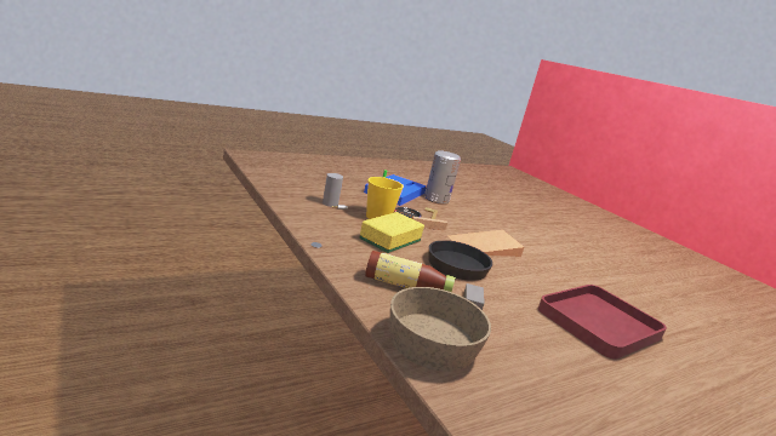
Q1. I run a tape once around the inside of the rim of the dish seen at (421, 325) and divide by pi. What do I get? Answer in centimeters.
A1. 13

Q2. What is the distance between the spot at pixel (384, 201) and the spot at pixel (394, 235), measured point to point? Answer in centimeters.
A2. 13

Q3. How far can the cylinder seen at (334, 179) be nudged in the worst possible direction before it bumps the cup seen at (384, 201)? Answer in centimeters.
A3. 6

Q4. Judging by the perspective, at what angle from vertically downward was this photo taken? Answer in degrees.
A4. 70

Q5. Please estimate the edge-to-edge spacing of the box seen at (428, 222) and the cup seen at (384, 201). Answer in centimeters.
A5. 4

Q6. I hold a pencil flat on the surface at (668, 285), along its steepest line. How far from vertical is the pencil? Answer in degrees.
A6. 90

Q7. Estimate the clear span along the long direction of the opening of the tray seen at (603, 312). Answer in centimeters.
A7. 16

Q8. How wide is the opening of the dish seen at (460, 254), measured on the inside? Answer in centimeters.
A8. 11

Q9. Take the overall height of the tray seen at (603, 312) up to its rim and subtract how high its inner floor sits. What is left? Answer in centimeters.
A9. 2

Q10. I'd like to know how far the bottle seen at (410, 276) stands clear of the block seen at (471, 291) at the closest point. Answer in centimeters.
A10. 2

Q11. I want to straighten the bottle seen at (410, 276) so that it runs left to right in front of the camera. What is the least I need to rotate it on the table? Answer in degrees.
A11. 11

